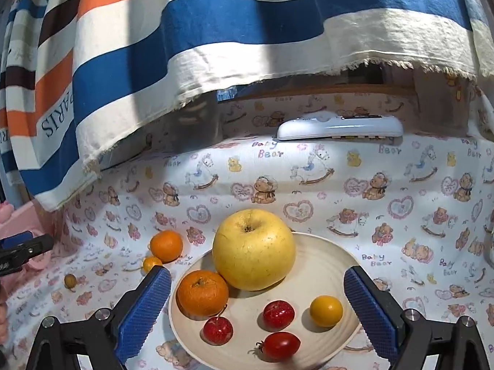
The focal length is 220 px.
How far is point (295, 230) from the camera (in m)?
0.28
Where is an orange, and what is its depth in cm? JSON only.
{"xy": [202, 292], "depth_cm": 19.0}
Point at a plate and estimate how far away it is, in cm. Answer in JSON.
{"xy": [321, 264], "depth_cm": 24.6}
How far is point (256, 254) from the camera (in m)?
0.19
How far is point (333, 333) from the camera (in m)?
0.16
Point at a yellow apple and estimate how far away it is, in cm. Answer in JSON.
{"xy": [254, 248], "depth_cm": 19.6}
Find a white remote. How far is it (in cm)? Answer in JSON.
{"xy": [323, 124], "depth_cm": 21.7}
